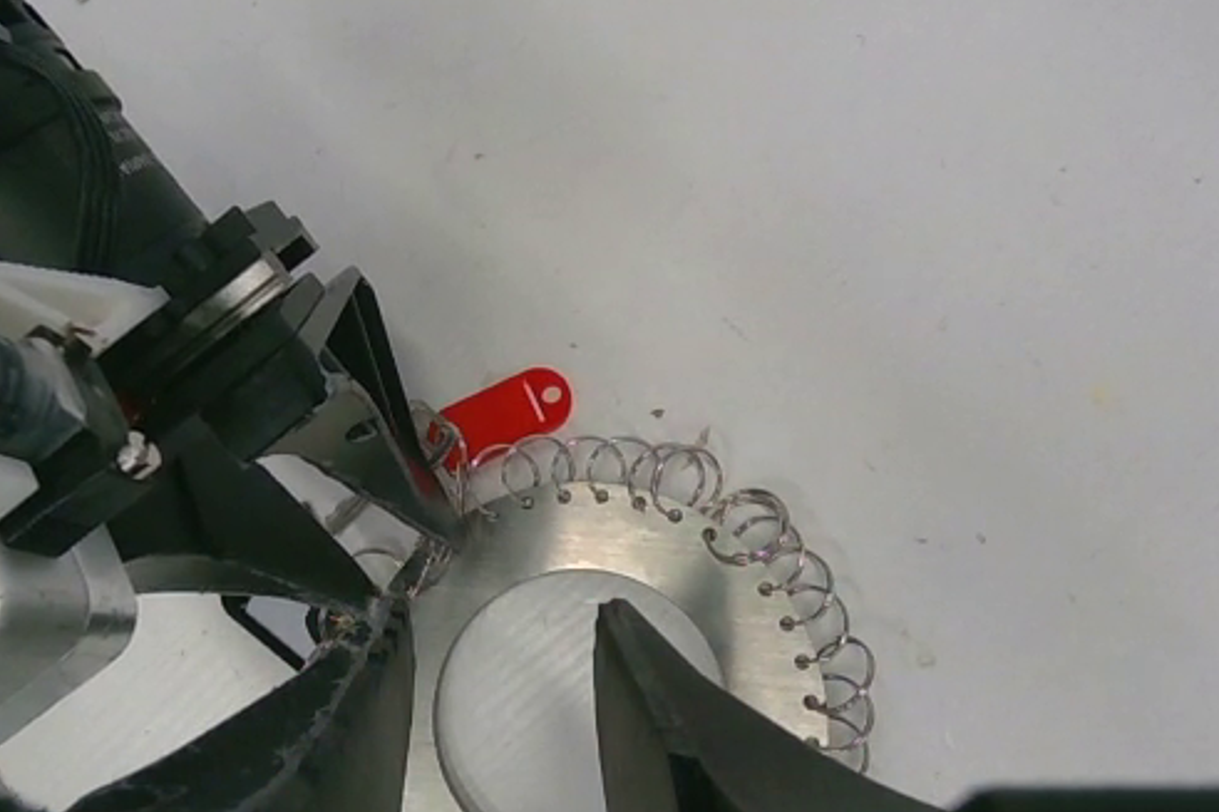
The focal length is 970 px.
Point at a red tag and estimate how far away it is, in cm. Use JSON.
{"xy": [535, 403], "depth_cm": 30.6}
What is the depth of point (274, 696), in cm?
10.2
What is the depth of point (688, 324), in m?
0.306
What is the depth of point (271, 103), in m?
0.346
